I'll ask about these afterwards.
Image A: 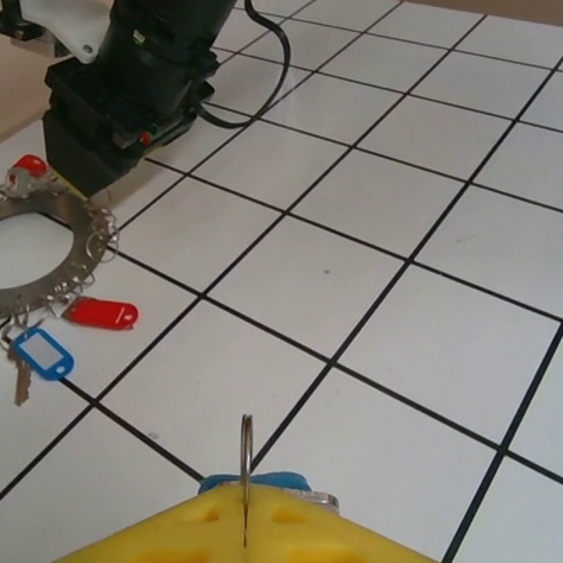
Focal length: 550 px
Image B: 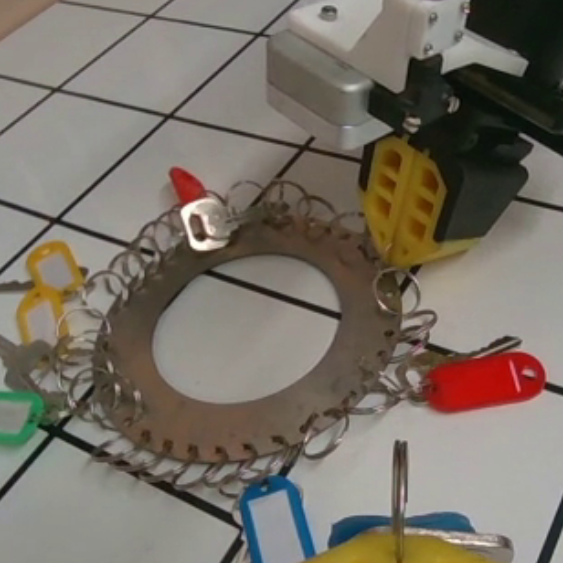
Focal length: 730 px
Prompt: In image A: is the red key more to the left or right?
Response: left

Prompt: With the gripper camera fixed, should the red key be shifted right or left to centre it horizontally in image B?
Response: left

